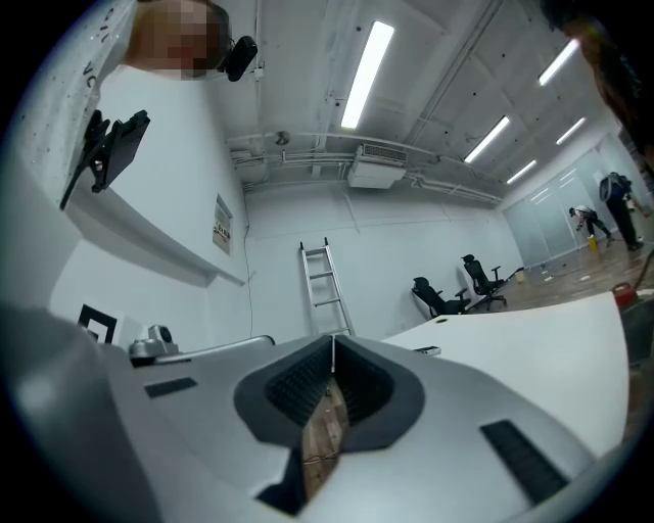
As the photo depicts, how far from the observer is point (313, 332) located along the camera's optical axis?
1.882 metres

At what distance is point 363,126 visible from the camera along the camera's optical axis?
2.055 meters

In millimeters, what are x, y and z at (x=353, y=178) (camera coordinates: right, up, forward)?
(373, 1396, 2464)

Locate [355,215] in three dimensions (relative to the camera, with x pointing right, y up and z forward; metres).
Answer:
(0.420, 0.783, 2.654)

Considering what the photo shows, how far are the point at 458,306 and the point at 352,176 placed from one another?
276.0 centimetres

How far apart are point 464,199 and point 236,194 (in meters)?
6.109

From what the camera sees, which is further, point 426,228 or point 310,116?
point 426,228

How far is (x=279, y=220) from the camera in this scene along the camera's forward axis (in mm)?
2310

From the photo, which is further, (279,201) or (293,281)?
(279,201)

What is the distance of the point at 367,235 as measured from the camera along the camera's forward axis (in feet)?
8.441

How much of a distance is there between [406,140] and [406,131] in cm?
21.4

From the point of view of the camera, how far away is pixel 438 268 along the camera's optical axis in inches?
106.93

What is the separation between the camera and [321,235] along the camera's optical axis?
7.804 feet

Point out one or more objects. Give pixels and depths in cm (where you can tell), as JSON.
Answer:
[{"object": "counter", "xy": [531, 342]}, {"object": "utility knife", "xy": [428, 350], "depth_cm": 39.7}, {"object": "ladder", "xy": [325, 291], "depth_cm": 209.1}, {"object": "office chairs", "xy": [433, 299], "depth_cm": 203.9}]

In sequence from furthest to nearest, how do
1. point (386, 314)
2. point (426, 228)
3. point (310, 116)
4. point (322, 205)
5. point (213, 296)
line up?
point (426, 228), point (322, 205), point (386, 314), point (310, 116), point (213, 296)

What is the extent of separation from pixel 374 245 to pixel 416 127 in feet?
7.731

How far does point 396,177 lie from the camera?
2.550 meters

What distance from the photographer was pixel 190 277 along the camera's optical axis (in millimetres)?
939
